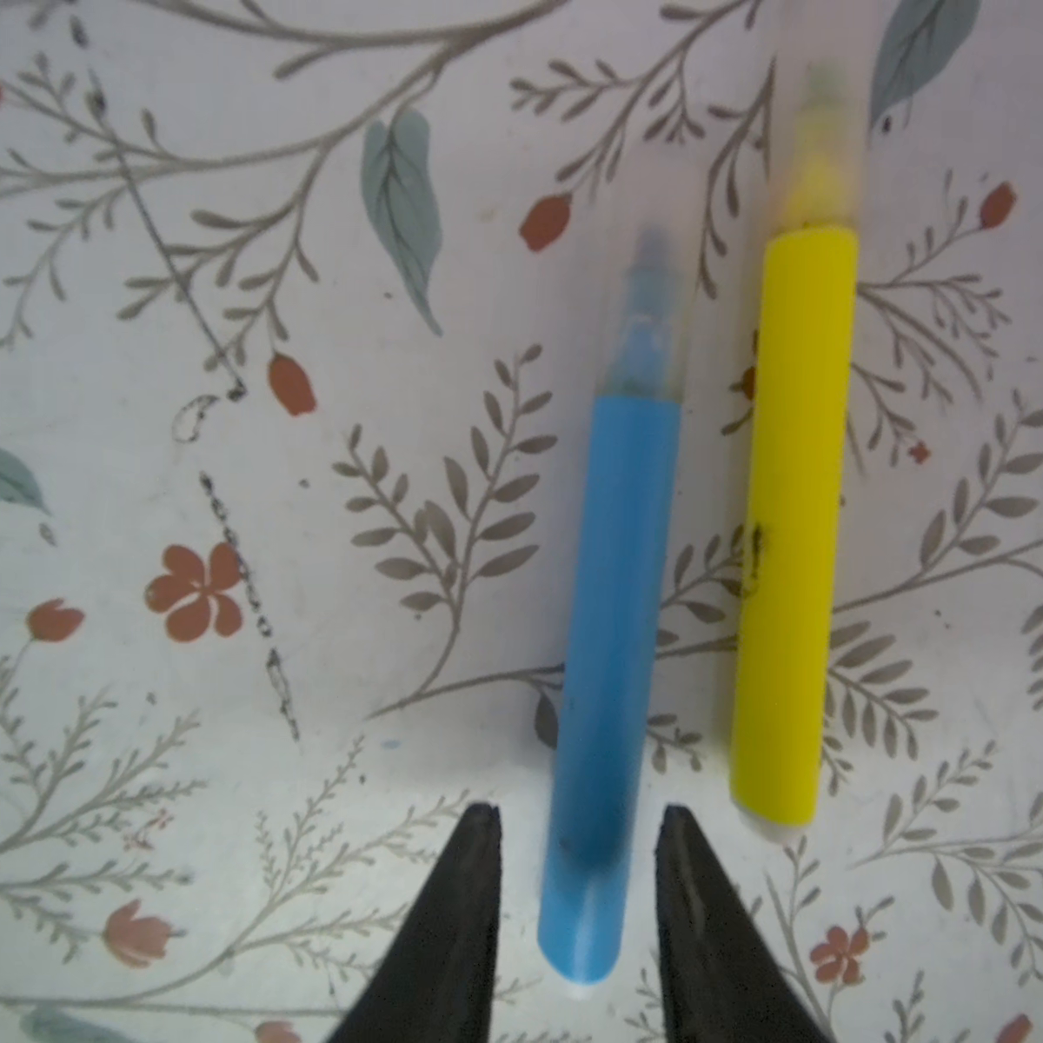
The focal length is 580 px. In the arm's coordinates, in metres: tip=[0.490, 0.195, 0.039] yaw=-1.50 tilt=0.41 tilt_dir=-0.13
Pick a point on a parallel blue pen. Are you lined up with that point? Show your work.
Parallel blue pen: at (651, 229)
Spot straight below the gripper: (570, 827)
Error right in the image: about 0.015 m
Error up in the image: about 0.096 m
Image right, in the arm's axes = (cos(yaw), sin(yaw)) = (cos(-1.50), sin(-1.50)) = (0.071, -0.997)
Image up, in the arm's axes = (-sin(yaw), cos(yaw)) = (0.997, 0.071)
Move = error right * image right + error up * image up = 0.015 * (0.071, -0.997) + 0.096 * (0.997, 0.071) = (0.097, -0.008) m
Goal = tip + move = (0.490, 0.195) + (0.097, -0.008) = (0.587, 0.187) m
Length of the move = sqrt(0.097^2 + (-0.008)^2) = 0.097 m
Lined up (within 0.02 m)? 0.097 >= 0.02, so no
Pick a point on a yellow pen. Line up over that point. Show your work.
Yellow pen: at (807, 302)
Spot straight below the gripper: (570, 827)
Error right in the image: about 0.039 m
Error up in the image: about 0.081 m
Image right, in the arm's axes = (cos(yaw), sin(yaw)) = (cos(-1.50), sin(-1.50)) = (0.071, -0.997)
Image up, in the arm's axes = (-sin(yaw), cos(yaw)) = (0.997, 0.071)
Move = error right * image right + error up * image up = 0.039 * (0.071, -0.997) + 0.081 * (0.997, 0.071) = (0.084, -0.033) m
Goal = tip + move = (0.490, 0.195) + (0.084, -0.033) = (0.574, 0.162) m
Length of the move = sqrt(0.084^2 + (-0.033)^2) = 0.090 m
Lined up before the move (within 0.02 m)? 0.090 >= 0.02, so no
